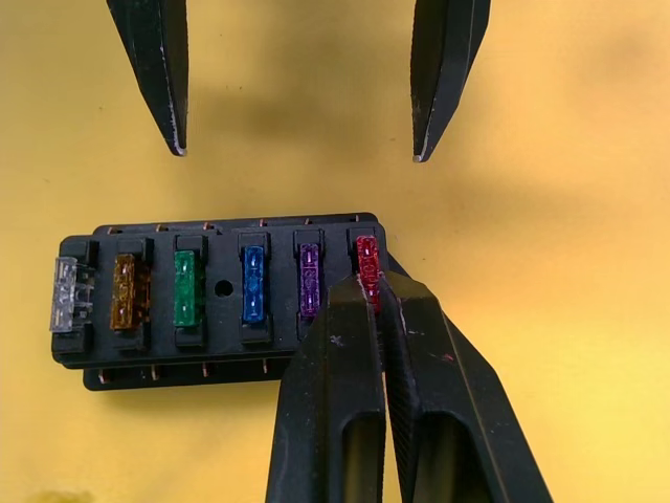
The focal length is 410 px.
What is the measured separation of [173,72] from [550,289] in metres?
0.14

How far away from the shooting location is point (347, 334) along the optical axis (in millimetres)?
70

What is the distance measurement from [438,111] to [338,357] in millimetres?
83

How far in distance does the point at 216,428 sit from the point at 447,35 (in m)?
0.14

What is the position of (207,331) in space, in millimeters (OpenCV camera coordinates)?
(-36, 23, 114)

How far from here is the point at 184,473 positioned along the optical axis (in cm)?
12.7

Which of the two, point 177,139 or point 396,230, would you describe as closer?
point 177,139

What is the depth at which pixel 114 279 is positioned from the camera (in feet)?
0.37

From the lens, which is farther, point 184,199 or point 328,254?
point 184,199

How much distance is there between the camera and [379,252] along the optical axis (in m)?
0.12

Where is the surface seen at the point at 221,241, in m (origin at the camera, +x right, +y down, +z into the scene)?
(-0.034, -0.002, 0.120)

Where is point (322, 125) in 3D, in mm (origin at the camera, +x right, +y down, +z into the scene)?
(-5, -47, 156)

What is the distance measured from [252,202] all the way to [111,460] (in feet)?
0.31

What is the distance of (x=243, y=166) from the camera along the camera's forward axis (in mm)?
152

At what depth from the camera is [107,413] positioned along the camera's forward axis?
0.13m

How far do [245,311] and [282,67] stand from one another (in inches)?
3.98

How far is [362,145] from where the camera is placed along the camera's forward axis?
15.5 centimetres

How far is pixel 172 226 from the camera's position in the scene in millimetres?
128

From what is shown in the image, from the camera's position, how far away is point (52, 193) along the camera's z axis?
0.15 metres

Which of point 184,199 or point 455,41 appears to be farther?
point 184,199

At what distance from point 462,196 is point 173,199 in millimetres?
106
